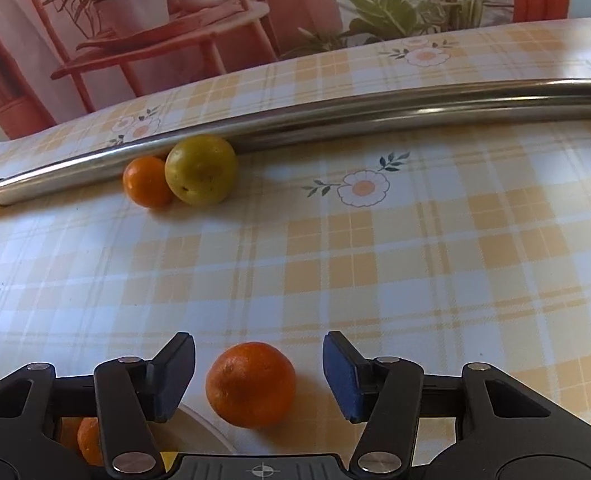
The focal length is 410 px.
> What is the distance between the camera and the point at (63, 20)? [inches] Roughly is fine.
24 in
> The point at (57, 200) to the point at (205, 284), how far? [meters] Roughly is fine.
0.20 m
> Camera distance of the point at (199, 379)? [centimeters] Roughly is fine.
20 cm
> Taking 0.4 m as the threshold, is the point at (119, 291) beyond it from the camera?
No
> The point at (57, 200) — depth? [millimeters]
335 mm
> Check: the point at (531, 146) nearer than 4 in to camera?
No
